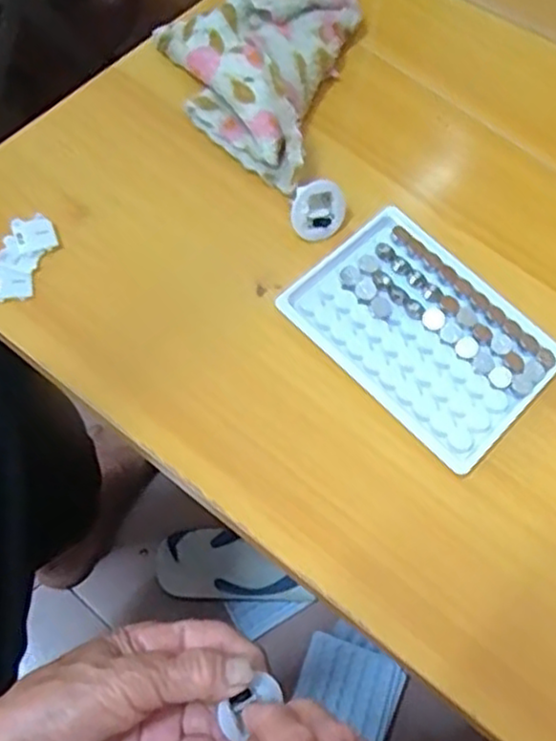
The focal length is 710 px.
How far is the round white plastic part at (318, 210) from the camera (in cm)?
38.7
